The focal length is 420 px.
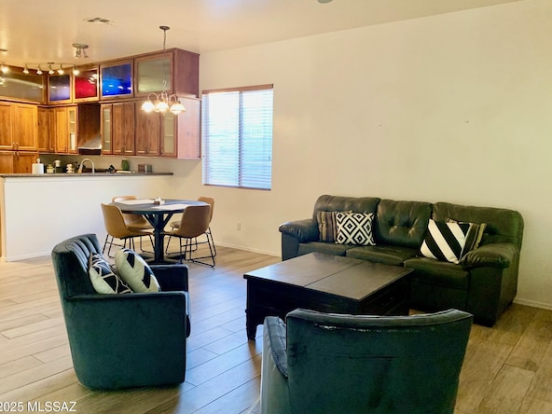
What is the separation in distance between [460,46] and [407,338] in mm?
3878

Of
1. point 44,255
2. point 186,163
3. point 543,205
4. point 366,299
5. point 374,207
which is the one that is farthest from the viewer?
point 186,163

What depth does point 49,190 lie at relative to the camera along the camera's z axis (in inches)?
220

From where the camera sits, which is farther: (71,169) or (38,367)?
(71,169)

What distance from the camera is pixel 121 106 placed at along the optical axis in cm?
686

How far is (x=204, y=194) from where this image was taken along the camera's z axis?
6.64 metres

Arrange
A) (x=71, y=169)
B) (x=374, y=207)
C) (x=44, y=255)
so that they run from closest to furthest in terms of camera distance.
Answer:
(x=374, y=207) < (x=44, y=255) < (x=71, y=169)

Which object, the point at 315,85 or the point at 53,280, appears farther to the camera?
the point at 315,85

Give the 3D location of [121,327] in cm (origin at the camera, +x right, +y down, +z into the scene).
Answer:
(-84, 66, 232)

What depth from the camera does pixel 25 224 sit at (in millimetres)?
5388

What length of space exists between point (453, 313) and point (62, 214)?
5572 mm

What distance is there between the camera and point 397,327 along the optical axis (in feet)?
4.17

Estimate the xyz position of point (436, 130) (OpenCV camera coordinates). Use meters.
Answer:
(1.71, -0.82, 4.46)

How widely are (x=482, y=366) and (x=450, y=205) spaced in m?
1.85

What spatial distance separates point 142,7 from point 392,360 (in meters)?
4.35

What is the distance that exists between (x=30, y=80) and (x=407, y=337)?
29.4ft

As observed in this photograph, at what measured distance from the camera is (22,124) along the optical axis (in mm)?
8081

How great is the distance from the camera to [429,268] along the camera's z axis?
370 cm

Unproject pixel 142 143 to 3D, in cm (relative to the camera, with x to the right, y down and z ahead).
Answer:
(-210, -101, 667)

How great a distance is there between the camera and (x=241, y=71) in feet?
19.8

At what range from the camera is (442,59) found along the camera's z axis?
4.36 metres

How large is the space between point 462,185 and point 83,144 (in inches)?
261

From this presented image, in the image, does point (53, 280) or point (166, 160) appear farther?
point (166, 160)
